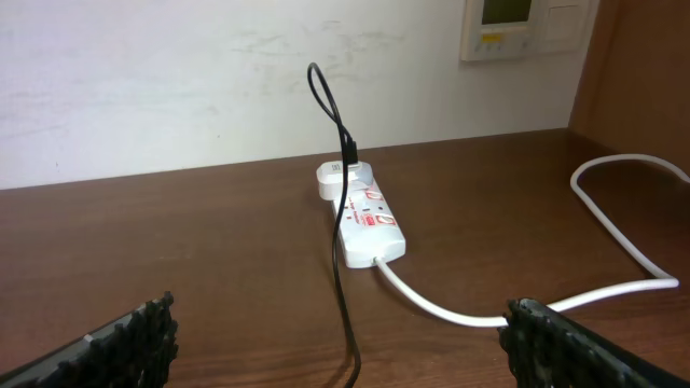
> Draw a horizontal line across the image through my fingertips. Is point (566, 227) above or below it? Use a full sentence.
Point (566, 227) appears above the fingertips in the image.
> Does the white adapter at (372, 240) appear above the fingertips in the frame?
Yes.
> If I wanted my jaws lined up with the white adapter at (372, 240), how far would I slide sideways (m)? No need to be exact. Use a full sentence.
The left/right displacement of the white adapter at (372, 240) relative to the tool tip is 0.03 metres right.
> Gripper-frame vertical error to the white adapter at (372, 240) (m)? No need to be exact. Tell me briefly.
Move 0.12 metres down.
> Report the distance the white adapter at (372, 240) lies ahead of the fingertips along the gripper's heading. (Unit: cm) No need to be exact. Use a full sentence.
In the pointing direction, the distance still to close between the jaws and the white adapter at (372, 240) is 24 centimetres.
